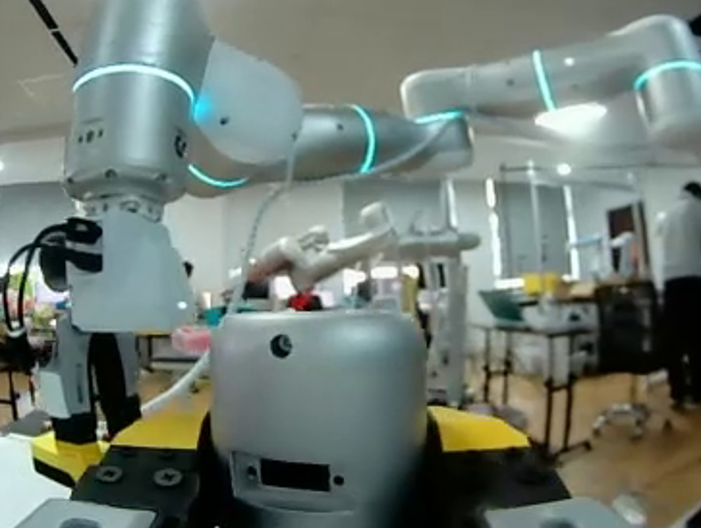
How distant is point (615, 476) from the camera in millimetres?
1449

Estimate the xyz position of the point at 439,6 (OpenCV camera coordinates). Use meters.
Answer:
(0.587, -1.607, 2.178)

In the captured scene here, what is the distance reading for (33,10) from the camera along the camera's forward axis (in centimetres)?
156.5

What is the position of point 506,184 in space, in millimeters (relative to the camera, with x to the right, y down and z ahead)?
(2006, -981, 4895)

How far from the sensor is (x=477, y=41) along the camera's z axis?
254.3 cm

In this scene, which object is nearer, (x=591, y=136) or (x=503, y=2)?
(x=503, y=2)

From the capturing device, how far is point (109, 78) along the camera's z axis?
221 mm

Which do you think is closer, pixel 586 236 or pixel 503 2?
pixel 503 2

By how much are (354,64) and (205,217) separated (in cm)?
268.4

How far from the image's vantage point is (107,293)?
21.2cm

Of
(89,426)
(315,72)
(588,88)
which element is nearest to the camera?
(89,426)

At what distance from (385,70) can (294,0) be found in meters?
1.101

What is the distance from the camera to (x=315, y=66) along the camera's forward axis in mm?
2886

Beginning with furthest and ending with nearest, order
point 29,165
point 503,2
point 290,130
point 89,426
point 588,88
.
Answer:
1. point 29,165
2. point 503,2
3. point 588,88
4. point 290,130
5. point 89,426

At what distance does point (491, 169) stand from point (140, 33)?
530.9 cm

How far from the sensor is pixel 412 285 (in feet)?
13.441

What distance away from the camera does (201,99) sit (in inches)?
11.37

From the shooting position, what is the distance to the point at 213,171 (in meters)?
0.348

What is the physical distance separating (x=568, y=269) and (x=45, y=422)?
5.180m

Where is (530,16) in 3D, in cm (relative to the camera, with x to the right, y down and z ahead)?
(123.5, -162.1, 218.6)

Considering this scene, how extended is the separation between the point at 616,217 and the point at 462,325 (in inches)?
157.58

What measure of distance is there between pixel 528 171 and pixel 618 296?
279.8 cm

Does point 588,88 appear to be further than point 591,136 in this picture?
No
